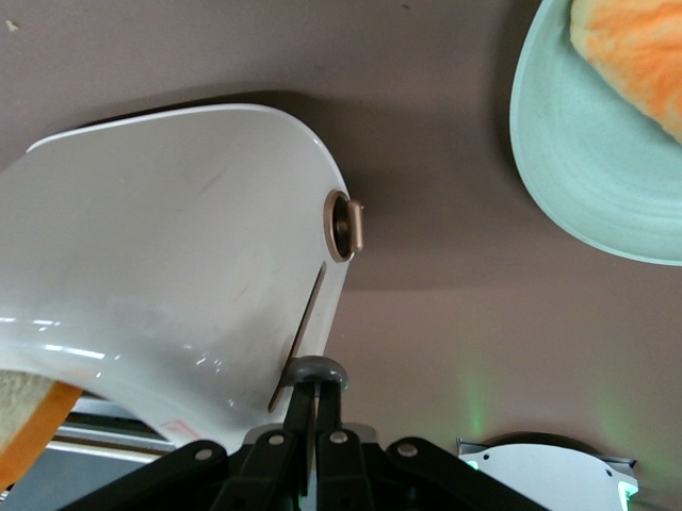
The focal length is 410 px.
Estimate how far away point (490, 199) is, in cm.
24.6
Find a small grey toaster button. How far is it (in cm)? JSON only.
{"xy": [315, 371], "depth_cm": 15.6}
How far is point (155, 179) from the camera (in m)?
0.177
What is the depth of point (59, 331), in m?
0.132
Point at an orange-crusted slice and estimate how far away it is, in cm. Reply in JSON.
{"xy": [640, 53], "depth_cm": 14.7}
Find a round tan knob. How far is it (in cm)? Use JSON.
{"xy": [343, 227], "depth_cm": 22.3}
